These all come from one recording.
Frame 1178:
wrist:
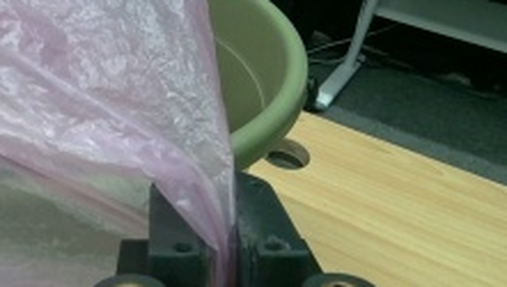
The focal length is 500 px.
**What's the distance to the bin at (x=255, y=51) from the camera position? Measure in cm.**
24.7

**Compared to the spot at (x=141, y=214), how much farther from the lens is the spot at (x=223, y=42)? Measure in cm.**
17.6

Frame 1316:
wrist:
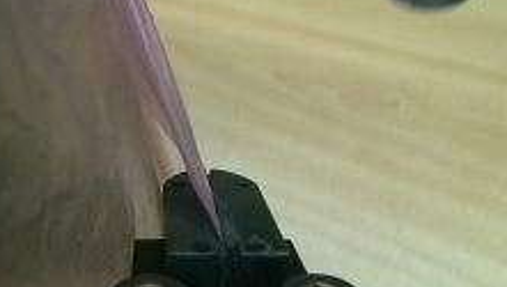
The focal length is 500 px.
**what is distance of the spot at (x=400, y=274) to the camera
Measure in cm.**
20.7

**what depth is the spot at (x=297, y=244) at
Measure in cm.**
21.8

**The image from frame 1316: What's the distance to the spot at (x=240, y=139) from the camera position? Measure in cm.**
25.7

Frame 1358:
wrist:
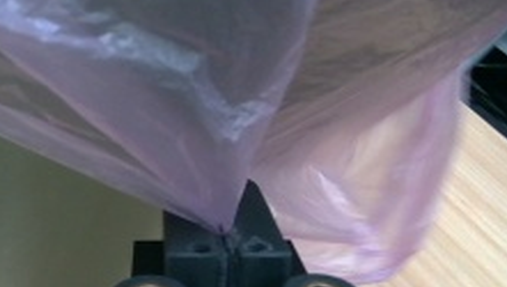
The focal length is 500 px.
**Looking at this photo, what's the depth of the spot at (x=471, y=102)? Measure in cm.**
208.8

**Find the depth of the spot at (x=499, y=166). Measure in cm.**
45.1

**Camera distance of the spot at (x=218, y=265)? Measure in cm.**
7.9

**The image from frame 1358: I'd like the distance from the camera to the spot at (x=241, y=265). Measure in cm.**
7.8

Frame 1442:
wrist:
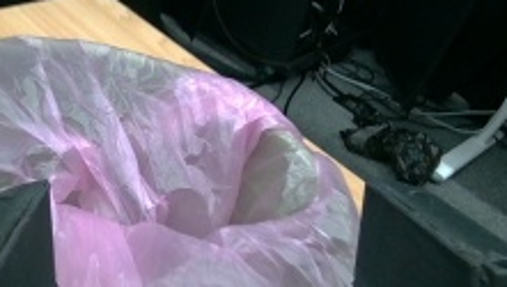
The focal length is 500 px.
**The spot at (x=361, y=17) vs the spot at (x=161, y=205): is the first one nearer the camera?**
Nope

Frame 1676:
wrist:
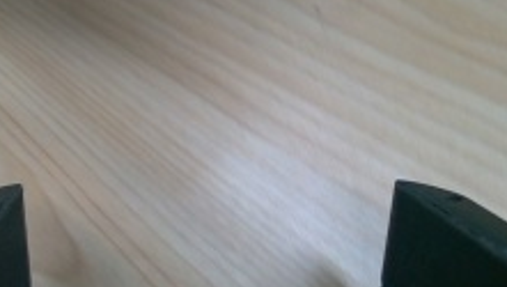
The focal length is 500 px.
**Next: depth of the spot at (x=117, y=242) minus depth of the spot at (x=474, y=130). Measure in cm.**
-3.4

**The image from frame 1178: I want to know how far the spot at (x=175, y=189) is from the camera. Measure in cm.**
8.8

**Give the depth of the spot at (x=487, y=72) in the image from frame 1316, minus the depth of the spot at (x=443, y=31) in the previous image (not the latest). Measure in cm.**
-142.0

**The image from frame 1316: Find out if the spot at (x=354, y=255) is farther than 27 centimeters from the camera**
Nope

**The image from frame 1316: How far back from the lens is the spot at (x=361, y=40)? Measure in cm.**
29.4

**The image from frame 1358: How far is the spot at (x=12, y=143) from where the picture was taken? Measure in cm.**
9.1

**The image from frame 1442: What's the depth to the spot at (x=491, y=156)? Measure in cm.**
197.8

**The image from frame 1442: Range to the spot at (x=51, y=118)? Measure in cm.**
19.2

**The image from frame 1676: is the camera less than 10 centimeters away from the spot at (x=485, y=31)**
Nope

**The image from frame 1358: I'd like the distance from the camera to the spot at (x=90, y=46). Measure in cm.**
7.4

